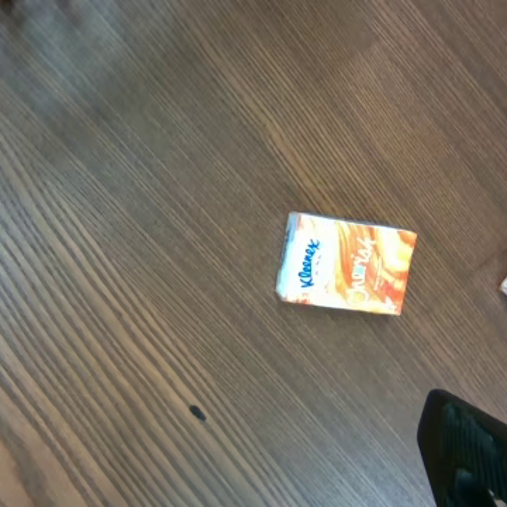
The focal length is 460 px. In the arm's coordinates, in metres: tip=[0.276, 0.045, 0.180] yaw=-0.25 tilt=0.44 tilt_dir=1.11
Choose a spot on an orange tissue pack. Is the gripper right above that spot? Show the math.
Orange tissue pack: at (347, 258)
Spot straight below the gripper: (160, 299)
Gap right in the picture ≈ 0.106 m
Gap up in the picture ≈ 0.028 m
Picture right, in the arm's axes = (cos(yaw), sin(yaw)) = (cos(-0.25), sin(-0.25)) = (0.969, -0.247)
Picture up, in the arm's axes = (-sin(yaw), cos(yaw)) = (0.247, 0.969)
Move = gap right × picture right + gap up × picture up = 0.106 × (0.969, -0.247) + 0.028 × (0.247, 0.969) = (0.110, 0.001) m
Goal = tip + move = (0.276, 0.045) + (0.110, 0.001) = (0.386, 0.046) m
Length of the move = √(0.110² + 0.001²) = 0.110 m
Lined up (within 0.02 m)? 0.110 ≥ 0.02, so no
